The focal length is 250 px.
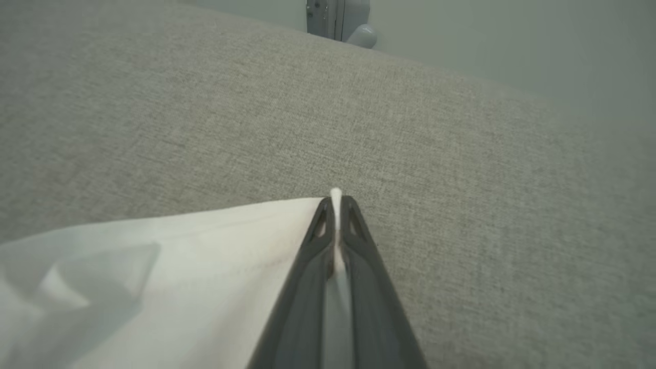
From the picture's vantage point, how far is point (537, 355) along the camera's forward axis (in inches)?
2.81

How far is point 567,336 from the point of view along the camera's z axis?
0.074m

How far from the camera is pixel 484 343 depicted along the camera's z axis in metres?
0.073

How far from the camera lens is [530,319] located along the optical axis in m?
0.076

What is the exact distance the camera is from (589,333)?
7.5 centimetres

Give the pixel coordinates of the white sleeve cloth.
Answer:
(179, 277)

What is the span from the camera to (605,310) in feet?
0.252
